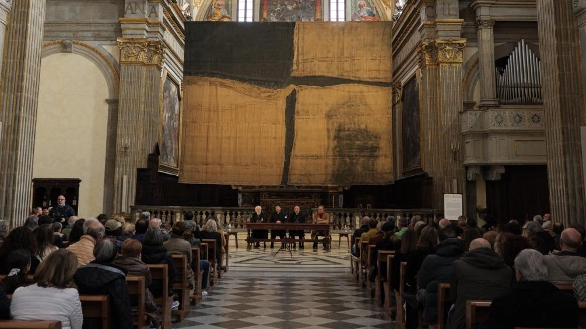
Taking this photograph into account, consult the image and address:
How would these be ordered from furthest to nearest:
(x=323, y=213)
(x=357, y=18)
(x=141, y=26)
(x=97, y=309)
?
(x=357, y=18) > (x=141, y=26) > (x=323, y=213) > (x=97, y=309)

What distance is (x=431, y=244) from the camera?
4734 millimetres

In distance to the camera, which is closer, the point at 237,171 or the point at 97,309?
the point at 97,309

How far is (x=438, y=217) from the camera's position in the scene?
31.3 ft

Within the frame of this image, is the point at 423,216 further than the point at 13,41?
Yes

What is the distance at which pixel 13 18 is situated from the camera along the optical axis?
8.61m

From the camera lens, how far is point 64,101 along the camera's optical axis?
15.4 meters

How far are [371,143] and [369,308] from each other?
12.3 m

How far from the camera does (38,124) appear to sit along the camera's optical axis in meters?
15.3

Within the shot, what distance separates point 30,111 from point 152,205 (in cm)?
688

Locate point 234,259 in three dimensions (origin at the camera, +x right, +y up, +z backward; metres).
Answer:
(-1.28, -2.07, -10.69)

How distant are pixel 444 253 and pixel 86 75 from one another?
1423 centimetres

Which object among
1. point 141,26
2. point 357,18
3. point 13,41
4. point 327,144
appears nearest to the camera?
point 13,41

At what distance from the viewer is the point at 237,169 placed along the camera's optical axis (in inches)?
720

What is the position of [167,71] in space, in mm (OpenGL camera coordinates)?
(-4442, 3305, -17359)

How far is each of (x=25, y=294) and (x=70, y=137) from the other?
1381 cm

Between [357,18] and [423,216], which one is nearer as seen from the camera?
[423,216]

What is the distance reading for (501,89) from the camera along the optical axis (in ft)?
48.2

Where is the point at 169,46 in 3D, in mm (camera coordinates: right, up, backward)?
(-4336, 4152, -17188)

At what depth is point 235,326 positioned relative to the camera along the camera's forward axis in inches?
202

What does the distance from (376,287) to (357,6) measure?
21006 millimetres

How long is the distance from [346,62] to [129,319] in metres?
16.3

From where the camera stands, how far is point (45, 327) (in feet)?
7.92
